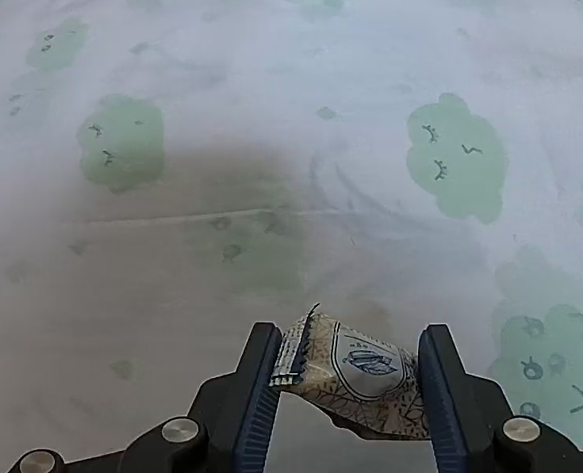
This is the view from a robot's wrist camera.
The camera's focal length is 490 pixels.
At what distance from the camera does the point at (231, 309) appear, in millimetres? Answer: 165
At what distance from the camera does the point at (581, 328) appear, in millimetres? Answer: 147
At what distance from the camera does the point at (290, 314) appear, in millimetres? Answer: 163
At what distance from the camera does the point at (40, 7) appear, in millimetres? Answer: 321
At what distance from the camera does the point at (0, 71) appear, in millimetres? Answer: 274
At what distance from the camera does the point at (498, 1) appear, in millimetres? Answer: 270
